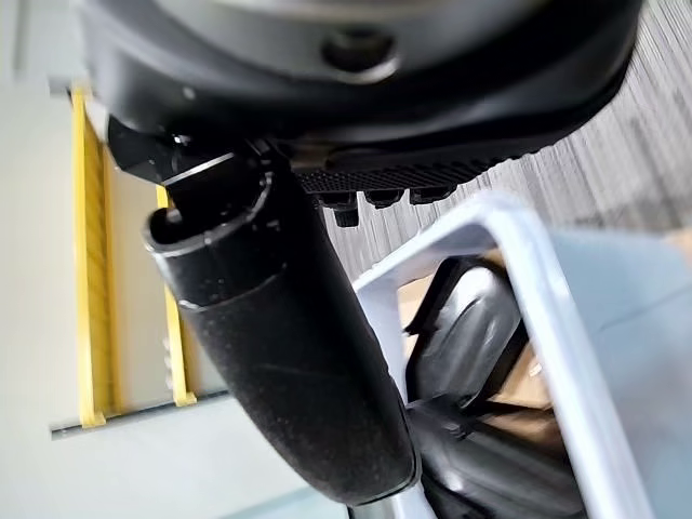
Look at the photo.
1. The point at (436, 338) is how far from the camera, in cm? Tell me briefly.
Estimated at 42.3 cm.
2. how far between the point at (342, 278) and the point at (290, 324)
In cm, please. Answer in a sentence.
I'd say 1.6 cm.
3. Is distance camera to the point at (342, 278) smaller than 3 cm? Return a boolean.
False
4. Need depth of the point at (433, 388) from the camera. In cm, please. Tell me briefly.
44.0 cm or so.
